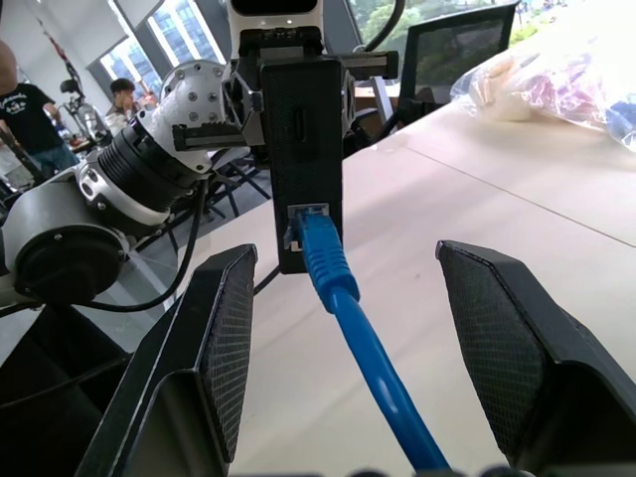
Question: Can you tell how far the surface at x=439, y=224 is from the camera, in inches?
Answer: Roughly 17 in from the viewpoint.

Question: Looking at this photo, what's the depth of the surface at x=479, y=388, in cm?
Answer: The depth is 8 cm.

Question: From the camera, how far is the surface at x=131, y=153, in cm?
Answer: 25 cm.

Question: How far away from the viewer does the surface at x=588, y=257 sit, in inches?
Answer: 12 in or so.

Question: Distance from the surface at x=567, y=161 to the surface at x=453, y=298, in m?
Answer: 0.40 m or so.

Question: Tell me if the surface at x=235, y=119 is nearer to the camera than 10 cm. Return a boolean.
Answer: false

